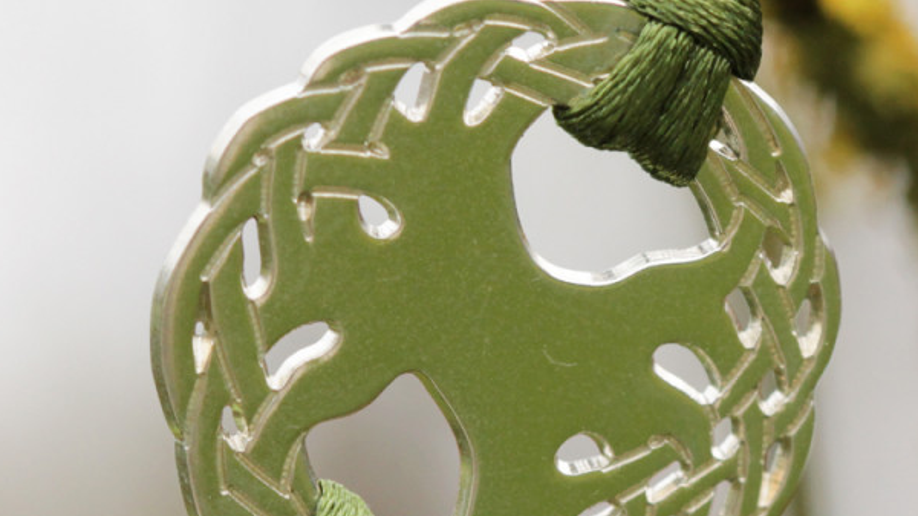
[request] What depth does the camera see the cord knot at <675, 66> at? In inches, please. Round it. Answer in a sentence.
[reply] The cord knot at <675, 66> appears at a camera distance of 2 in.
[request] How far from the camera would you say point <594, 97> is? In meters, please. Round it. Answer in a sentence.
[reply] Point <594, 97> sits 0.06 m from the camera.
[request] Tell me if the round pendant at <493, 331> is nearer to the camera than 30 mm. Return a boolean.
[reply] false
